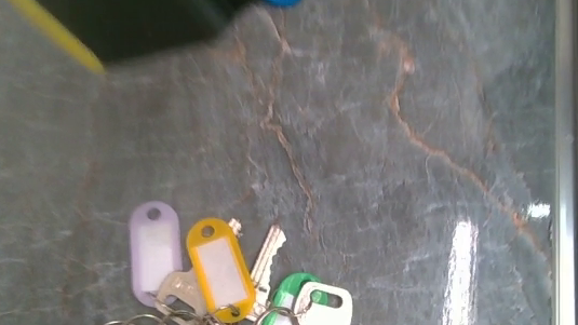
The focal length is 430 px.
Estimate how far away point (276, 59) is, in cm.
22.8
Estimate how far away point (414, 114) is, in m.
0.22
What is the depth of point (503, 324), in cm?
18.1
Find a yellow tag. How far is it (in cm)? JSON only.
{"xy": [218, 273], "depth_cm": 18.6}
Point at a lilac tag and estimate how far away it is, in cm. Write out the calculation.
Position in the image: (153, 240)
Endpoints: (153, 201), (157, 289)
Size in the image = sqrt((157 - 153)^2 + (289 - 201)^2) = 88 px
Real size: about 4.2 cm
Depth = focal length * real size / size in the image = 430 * 4.2 / 88 = 20.5 cm
